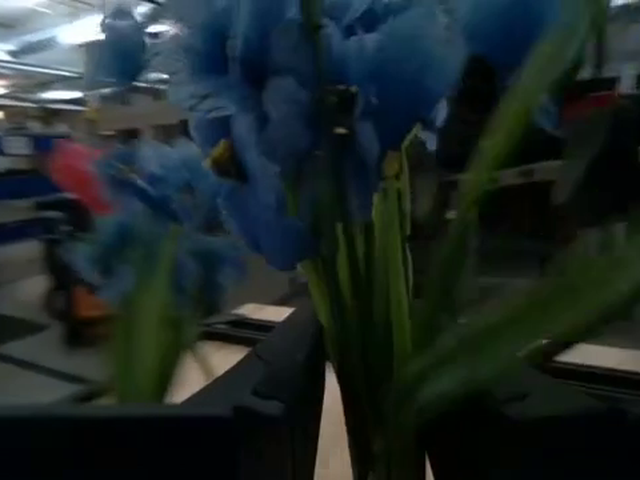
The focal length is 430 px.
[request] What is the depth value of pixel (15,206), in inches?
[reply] 182.2 inches
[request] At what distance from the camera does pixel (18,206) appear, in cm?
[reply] 465.9 centimetres
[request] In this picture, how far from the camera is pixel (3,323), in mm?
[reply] 3251 millimetres
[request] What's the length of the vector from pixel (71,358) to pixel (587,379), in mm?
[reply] 2859 millimetres
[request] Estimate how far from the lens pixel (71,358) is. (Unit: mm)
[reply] 2643 millimetres
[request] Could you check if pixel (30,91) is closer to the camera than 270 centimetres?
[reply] no
